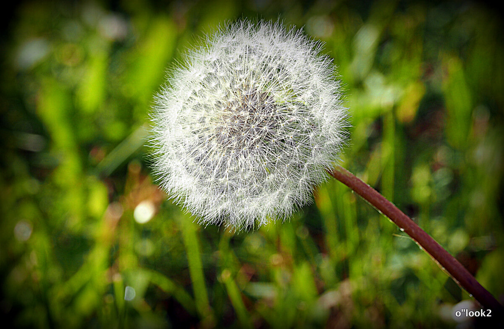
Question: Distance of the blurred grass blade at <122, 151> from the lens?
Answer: about 0.159 metres

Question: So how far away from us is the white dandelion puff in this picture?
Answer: about 0.087 metres

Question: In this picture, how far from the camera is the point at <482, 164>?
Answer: about 0.139 metres

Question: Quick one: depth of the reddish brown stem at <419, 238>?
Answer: about 0.080 metres

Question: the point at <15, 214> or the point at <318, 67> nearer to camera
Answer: the point at <318, 67>

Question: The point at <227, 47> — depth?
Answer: about 0.093 metres

